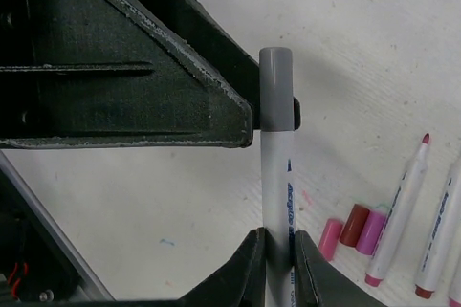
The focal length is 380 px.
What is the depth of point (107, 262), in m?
0.365
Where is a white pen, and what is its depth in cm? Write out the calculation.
Pixel: (278, 207)
Opposite edges: (262, 203), (293, 202)
Size in the image = √((293 - 262)² + (203 - 202)²) = 31 px
Actual size ≈ 1.2 cm
Depth = focal length × actual size / size in the image = 380 × 1.2 / 31 = 14.7 cm
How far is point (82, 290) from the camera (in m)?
0.374
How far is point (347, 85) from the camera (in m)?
0.289
